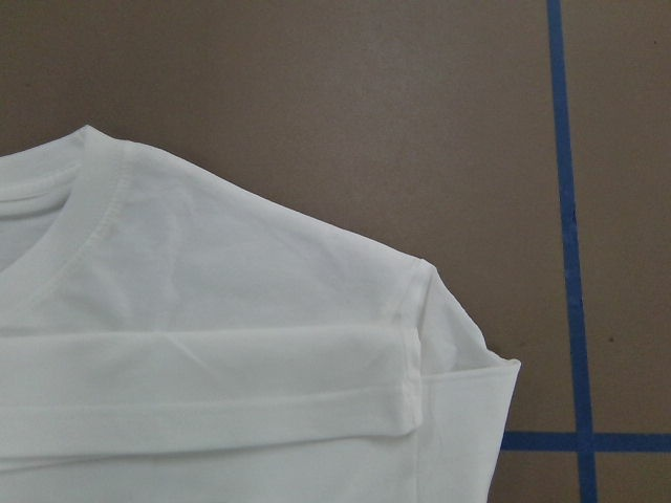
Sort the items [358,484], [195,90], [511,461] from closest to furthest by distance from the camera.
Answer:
[358,484], [511,461], [195,90]

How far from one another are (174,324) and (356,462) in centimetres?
11.5

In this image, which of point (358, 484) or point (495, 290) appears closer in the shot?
point (358, 484)

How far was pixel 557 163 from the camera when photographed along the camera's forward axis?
302 millimetres

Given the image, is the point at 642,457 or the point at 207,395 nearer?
the point at 207,395

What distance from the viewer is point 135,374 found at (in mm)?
243

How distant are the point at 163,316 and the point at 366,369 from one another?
10.9 cm

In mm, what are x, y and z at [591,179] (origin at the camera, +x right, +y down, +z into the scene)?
(159, -44, 302)

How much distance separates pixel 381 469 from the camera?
9.33 inches

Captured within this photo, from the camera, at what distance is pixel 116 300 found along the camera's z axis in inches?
9.87

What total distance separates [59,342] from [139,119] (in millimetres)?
128

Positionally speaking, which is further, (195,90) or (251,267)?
(195,90)

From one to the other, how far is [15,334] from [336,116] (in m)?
0.208

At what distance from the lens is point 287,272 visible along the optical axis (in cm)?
26.2

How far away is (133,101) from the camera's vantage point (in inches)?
11.00

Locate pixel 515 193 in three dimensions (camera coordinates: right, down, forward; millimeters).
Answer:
(108, -34, 293)

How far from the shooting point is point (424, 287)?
0.261 metres

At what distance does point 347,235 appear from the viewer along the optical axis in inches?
10.62

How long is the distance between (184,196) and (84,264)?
0.062 m

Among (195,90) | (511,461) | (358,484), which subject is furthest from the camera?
(195,90)

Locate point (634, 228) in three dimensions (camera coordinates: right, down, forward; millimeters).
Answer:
(183, -13, 298)

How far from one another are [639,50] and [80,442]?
0.414 metres

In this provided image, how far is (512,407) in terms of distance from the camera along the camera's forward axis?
0.264m
